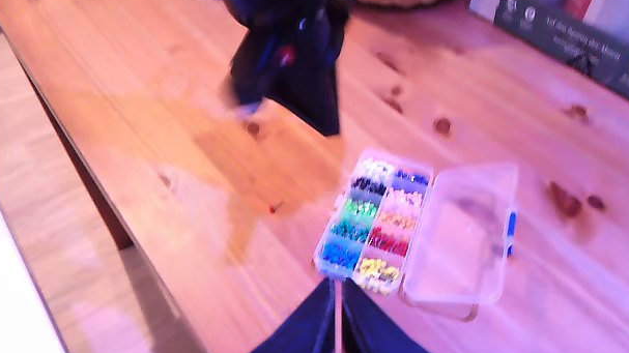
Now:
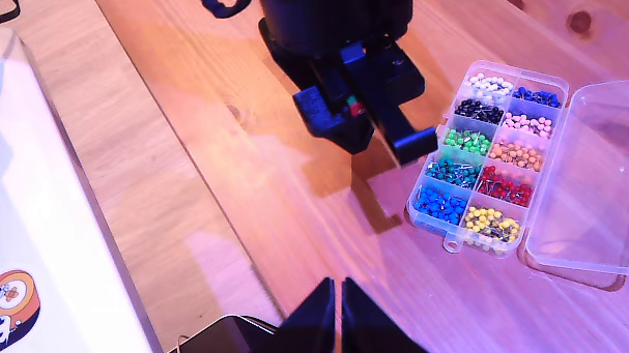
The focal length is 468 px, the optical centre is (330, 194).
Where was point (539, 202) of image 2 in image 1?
[413, 254]
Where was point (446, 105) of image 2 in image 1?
[344, 180]
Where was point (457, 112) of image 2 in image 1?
[353, 186]
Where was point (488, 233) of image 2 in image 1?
[376, 278]
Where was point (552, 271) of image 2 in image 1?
[424, 306]
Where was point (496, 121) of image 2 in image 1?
[382, 194]
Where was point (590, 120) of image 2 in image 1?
[449, 196]
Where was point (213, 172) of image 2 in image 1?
[144, 230]
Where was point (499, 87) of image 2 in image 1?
[384, 169]
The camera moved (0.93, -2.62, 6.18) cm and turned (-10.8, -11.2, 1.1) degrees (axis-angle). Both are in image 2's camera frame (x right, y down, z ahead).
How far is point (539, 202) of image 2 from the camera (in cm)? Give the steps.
In image 1: (413, 254)
Lens distortion: small
With the camera's turn undone = (413, 254) rotated by (10.8, 11.2, -1.1) degrees = (512, 163)
Parallax in y = 163 - 202 = -39 px
Pixels from centre = 163 - 194 = -31 px
Depth = (focal length * move down - pixels from centre * move ahead) / parallax = (468 * (-2.62) - (-31) * 6.18) / (-39) = (-1226.16 - (-191.58)) / (-39) = -1034.58 / (-39) = 26.5 cm
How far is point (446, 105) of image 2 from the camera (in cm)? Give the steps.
In image 1: (344, 180)
Lens distortion: small
With the camera's turn undone = (344, 180) rotated by (10.8, 11.2, -1.1) degrees = (438, 87)
Parallax in y = 87 - 105 = -18 px
Pixels from centre = 87 - 194 = -107 px
Depth = (focal length * move down - pixels from centre * move ahead) / parallax = (468 * (-2.62) - (-107) * 6.18) / (-18) = (-1226.16 - (-661.26)) / (-18) = -564.9 / (-18) = 31.4 cm
